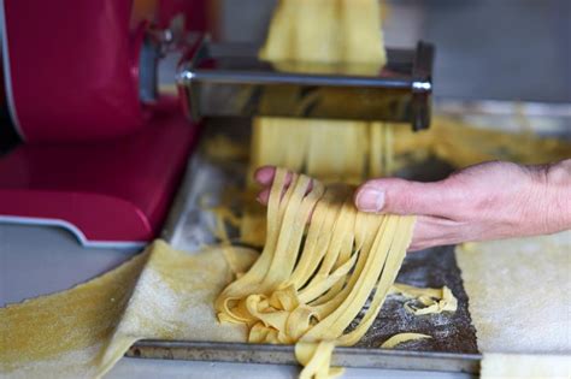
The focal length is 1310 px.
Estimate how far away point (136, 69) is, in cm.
95.3
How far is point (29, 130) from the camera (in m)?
0.978
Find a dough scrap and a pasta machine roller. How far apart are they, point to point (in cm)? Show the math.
Dough scrap: at (427, 298), depth: about 86.1 cm
Pasta machine roller: at (305, 86), depth: about 93.3 cm
Gap across the image: about 16.6 cm
Depth gap = 93.3 - 86.1 = 7.2 cm
Straight-line distance = sqrt(gap across the image^2 + depth gap^2) = sqrt(16.6^2 + 7.2^2) = 18.1 cm
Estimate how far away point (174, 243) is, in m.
0.936
